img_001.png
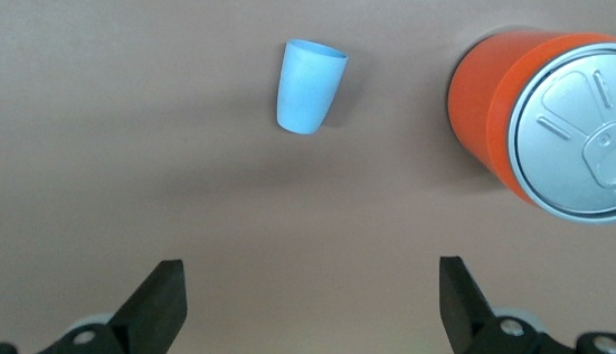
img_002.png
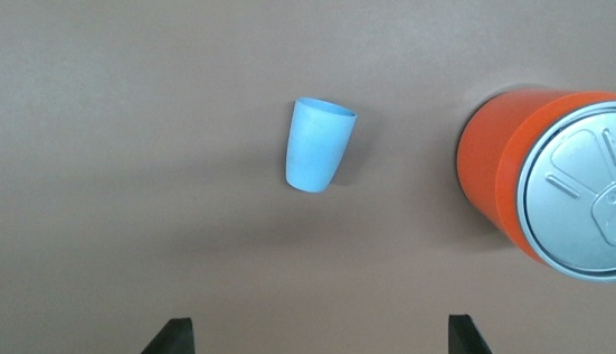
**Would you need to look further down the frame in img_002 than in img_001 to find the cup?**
yes

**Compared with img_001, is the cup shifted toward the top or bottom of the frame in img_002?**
bottom

